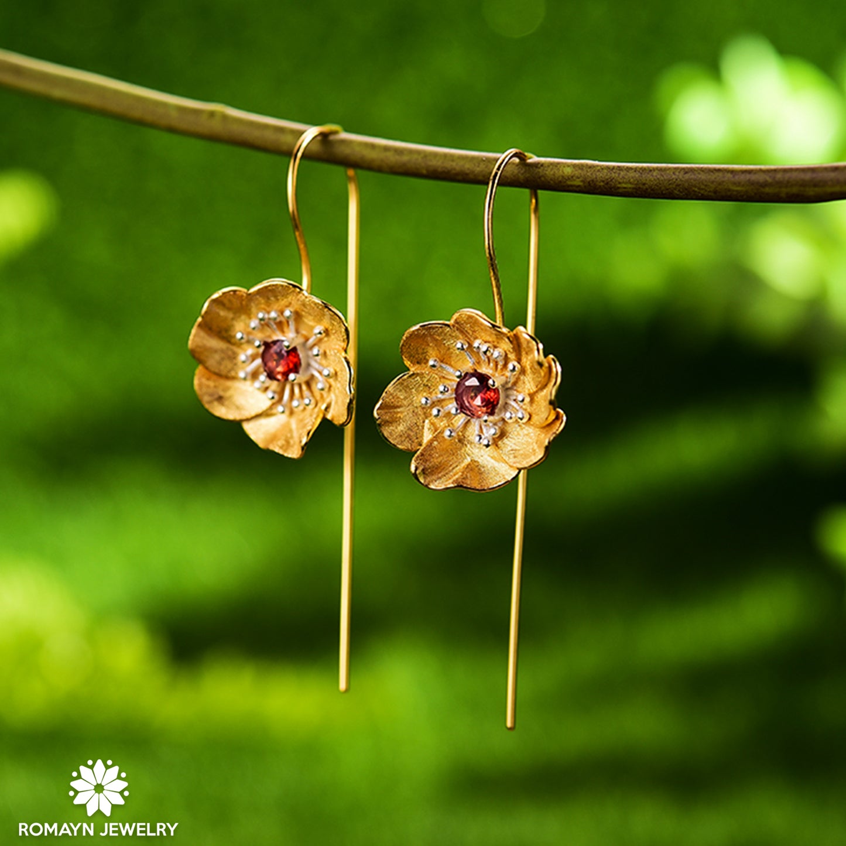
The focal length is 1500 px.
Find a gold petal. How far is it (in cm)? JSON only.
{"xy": [459, 463], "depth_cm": 11.5}
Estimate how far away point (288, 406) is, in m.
0.119
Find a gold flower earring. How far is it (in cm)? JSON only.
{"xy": [480, 399], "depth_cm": 11.4}
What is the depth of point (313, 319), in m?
0.116
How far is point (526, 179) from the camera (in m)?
0.112
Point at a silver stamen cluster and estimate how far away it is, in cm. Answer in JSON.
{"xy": [497, 379], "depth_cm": 11.3}
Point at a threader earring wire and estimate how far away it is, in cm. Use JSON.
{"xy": [531, 330], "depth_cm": 11.5}
